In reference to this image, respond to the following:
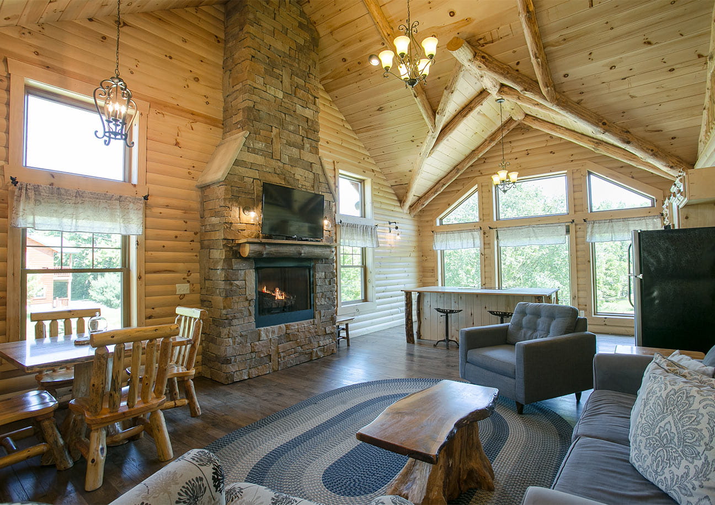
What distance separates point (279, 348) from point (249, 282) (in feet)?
3.16

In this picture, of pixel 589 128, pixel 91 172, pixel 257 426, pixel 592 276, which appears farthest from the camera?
pixel 592 276

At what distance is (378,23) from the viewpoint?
15.8 ft

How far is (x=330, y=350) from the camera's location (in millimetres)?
5371

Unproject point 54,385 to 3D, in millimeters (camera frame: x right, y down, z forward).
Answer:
(-2262, 992, 2703)

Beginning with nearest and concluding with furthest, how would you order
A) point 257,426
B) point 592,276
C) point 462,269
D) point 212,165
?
point 257,426
point 212,165
point 592,276
point 462,269

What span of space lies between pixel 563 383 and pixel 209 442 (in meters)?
2.99

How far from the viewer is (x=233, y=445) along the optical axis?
2691 mm

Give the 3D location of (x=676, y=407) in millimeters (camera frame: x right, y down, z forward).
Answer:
(1224, 596, 1389)

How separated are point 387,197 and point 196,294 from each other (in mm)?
4599

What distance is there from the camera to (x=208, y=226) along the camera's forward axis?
4.37 m

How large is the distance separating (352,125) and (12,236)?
5317mm

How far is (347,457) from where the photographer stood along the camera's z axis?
2531 millimetres

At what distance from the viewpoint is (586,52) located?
14.6 feet

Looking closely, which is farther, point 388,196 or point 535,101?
point 388,196

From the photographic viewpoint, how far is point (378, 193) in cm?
756

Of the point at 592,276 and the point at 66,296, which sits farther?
the point at 592,276

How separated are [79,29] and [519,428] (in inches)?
214

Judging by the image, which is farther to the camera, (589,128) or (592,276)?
(592,276)

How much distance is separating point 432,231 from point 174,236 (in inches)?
235

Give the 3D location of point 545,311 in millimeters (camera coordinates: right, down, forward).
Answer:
(1925, 600, 3695)

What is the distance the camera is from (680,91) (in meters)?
4.44

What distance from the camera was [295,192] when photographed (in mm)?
4887
